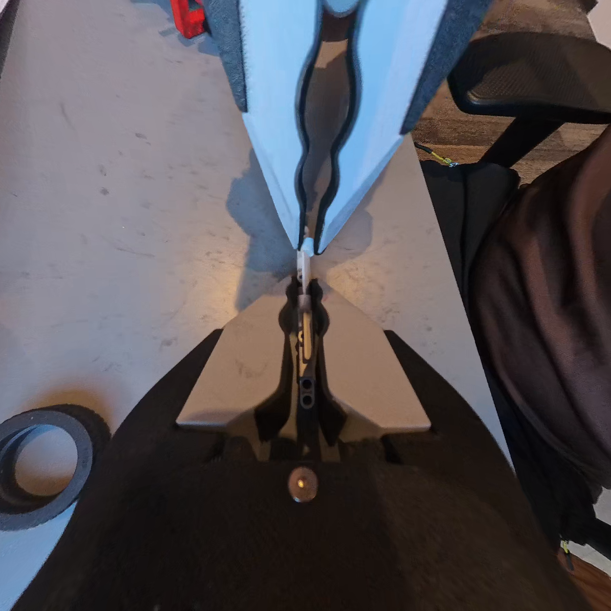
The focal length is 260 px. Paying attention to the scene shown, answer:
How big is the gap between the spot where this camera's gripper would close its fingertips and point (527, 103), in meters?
0.288

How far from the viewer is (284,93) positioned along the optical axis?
0.308 ft

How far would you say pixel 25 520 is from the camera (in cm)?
9.5

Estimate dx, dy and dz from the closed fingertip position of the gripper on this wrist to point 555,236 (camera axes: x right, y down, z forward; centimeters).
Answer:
(21.6, -4.4, 6.9)

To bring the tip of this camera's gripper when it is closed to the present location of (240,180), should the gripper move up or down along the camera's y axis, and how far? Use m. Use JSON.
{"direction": "up", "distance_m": 0.065}

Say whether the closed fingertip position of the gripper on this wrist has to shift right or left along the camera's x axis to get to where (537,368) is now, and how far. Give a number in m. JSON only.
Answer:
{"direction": "right", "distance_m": 0.204}

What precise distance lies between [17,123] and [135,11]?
0.375 ft

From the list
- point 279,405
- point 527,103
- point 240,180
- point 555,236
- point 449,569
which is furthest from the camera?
point 527,103

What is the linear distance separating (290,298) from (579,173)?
270 millimetres

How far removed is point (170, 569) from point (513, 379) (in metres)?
0.303

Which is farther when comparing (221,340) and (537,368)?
(537,368)

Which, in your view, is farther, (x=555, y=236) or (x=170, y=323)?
(x=555, y=236)

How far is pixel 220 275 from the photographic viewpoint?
0.481 feet

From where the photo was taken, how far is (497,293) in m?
0.254

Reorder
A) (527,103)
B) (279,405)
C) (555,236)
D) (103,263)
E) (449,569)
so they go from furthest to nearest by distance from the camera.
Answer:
(527,103)
(555,236)
(103,263)
(279,405)
(449,569)

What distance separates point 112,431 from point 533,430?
345 millimetres

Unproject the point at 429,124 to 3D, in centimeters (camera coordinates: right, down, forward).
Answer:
(57.2, -83.3, 118.3)

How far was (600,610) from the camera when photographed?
1.594 ft

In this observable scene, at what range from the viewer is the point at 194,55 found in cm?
17.8

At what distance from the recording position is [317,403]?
0.140m

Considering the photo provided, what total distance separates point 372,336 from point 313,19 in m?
0.105

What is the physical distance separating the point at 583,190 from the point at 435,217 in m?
0.130

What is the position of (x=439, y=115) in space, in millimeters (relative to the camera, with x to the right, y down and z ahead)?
(636, -901, 1213)

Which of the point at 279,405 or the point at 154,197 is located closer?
the point at 279,405

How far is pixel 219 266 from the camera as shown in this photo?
0.148 metres

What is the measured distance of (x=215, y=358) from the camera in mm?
83

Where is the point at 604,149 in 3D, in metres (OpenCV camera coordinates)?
(0.233, -0.122, 0.200)
